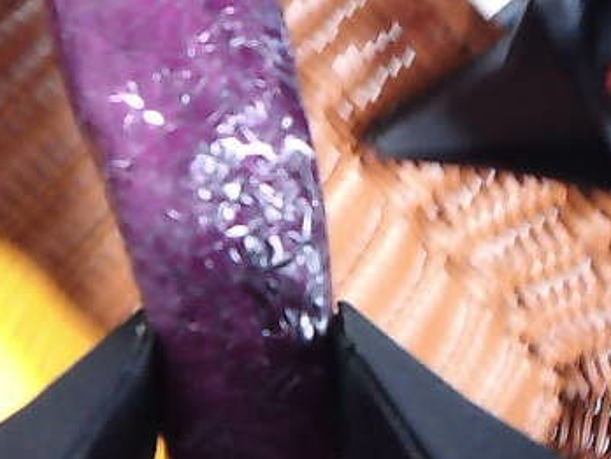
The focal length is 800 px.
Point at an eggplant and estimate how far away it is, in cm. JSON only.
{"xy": [201, 187], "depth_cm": 10.6}
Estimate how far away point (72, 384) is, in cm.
10.1
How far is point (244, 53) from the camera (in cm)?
10.6
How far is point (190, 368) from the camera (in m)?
0.115
